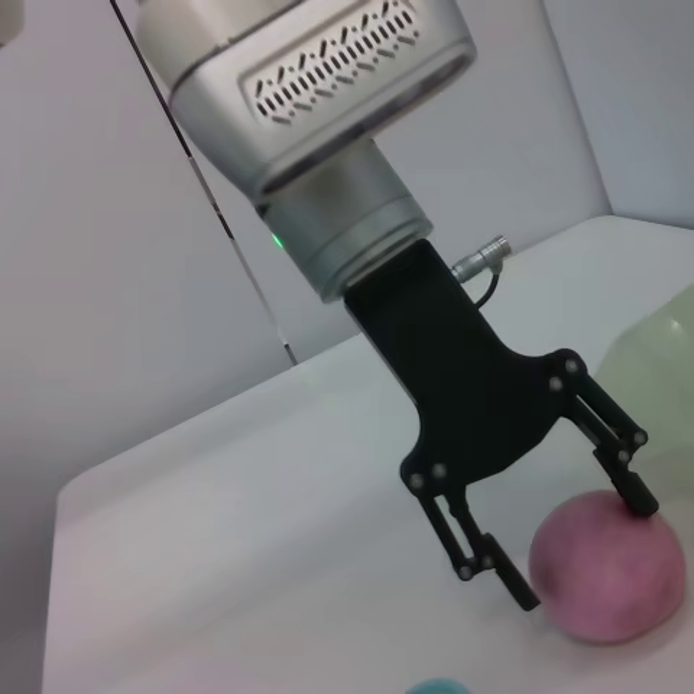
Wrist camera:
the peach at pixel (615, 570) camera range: 0.363 meters
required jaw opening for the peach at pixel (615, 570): 0.064 meters
